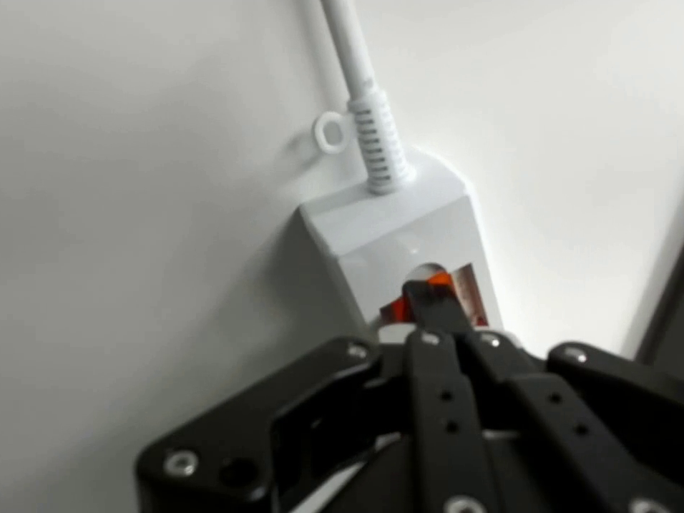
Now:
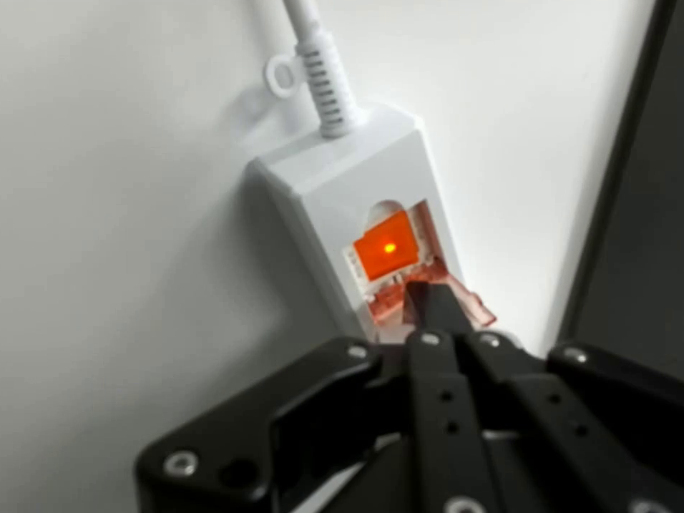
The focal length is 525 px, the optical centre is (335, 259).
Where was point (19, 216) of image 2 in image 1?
[70, 248]
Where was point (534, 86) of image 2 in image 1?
[609, 138]
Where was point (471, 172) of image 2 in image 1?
[531, 223]
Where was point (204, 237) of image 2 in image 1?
[246, 276]
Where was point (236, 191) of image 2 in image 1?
[282, 233]
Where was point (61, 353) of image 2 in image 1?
[102, 376]
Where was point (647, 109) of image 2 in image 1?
out of view
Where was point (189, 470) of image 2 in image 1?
on the gripper
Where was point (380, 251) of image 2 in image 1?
hidden
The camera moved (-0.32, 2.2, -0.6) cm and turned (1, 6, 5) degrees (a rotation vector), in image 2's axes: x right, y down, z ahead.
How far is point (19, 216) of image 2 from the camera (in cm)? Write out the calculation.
Same point in image 1: (70, 248)
Lens distortion: small
Without the rotation = (70, 248) rotated by (-1, -6, -5) degrees = (-3, 284)
Shift in y = 284 - 216 = 68 px
Pixels from centre = 284 - 259 = 25 px
Depth = (focal length · move down - pixels from centre · move ahead) / shift = (525 · 2.2 - 25 · (-0.6)) / 68 = (1155 - (-15)) / 68 = 1170 / 68 = 17.2 cm
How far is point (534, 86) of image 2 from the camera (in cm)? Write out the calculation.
Same point in image 1: (609, 138)
Lens distortion: small
Without the rotation = (609, 138) rotated by (-1, -6, -5) degrees = (531, 133)
Shift in y = 133 - 86 = 47 px
Pixels from centre = 133 - 259 = -126 px
Depth = (focal length · move down - pixels from centre · move ahead) / shift = (525 · 2.2 - (-126) · (-0.6)) / 47 = (1155 - 75.6) / 47 = 1079.4 / 47 = 23.0 cm
